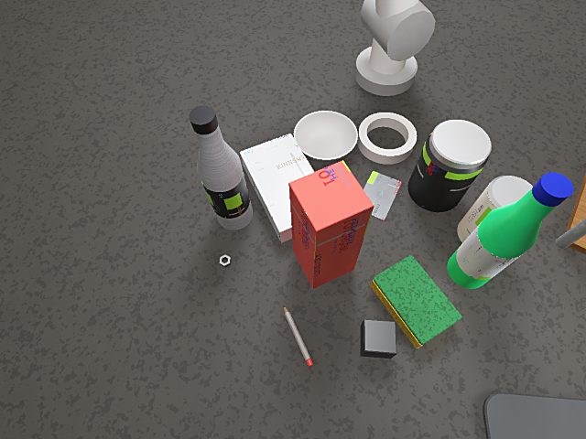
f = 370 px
**Question:** What depth would a depth sensor at the camera report for the pencil located at (298, 337) in centimetres? A rough figure will do. Leave out the unit.
**Answer:** 52

**Question:** is the box located at (328, 222) closer than 28 cm to the camera
(yes/no)
**Answer:** no

**Question:** Is the camera more than 160 cm away from pixel (363, 45)? (yes/no)
**Answer:** no

**Question:** Say the depth of the bottle located at (506, 232). (in centimetres) A rough figure will do. Leave out the unit.
**Answer:** 42

**Question:** Compute the depth of the bowl located at (325, 135) in camera coordinates. (in centimetres) A rough figure will do. Leave out the unit.
**Answer:** 70

